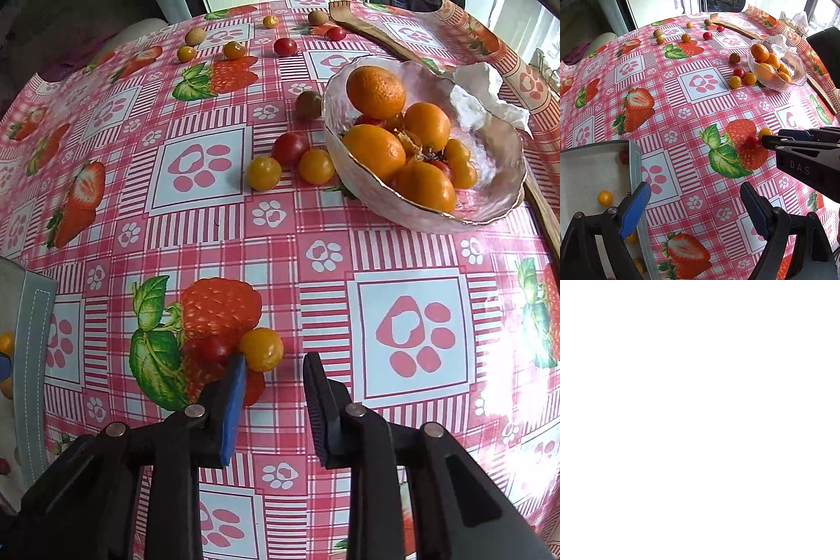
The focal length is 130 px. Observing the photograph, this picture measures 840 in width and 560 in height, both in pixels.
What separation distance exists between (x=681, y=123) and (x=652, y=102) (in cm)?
6.7

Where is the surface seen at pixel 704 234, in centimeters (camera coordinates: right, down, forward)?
(0.7, 12.3, 14.2)

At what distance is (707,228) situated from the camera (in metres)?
0.14

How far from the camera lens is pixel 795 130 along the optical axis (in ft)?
0.48

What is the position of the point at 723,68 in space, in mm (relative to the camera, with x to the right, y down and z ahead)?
(46, -138, 228)

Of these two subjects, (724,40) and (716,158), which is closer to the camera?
(716,158)

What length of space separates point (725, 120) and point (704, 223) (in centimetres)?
14.7

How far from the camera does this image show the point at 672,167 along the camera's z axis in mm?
171

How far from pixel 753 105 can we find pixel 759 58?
97mm

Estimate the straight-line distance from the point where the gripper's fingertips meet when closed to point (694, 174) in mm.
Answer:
40

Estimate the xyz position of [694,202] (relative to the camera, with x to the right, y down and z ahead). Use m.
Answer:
(-0.007, 0.079, 0.157)

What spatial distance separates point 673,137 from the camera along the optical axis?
184 millimetres

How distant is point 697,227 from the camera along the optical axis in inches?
5.74

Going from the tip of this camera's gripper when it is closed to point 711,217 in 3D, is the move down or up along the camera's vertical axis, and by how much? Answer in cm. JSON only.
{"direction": "down", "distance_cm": 5.8}

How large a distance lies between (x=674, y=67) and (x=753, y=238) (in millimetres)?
320

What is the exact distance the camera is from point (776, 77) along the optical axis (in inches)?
6.43

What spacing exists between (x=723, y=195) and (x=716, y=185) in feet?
0.05

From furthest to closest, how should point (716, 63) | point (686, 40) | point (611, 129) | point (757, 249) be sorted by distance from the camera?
point (686, 40), point (716, 63), point (611, 129), point (757, 249)

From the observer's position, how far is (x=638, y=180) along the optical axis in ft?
0.49

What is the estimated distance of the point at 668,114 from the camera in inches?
7.72

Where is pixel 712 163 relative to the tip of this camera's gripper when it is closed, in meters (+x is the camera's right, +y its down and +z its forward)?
(0.022, -0.011, 0.044)

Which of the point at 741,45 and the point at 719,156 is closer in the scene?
the point at 719,156

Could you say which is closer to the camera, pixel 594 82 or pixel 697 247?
pixel 697 247

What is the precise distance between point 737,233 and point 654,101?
0.24 metres

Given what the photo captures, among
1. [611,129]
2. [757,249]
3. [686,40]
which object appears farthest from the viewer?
[686,40]

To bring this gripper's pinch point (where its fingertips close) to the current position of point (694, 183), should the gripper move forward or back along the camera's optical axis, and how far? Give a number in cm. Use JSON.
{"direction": "forward", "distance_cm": 3.6}

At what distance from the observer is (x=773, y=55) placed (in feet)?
0.66
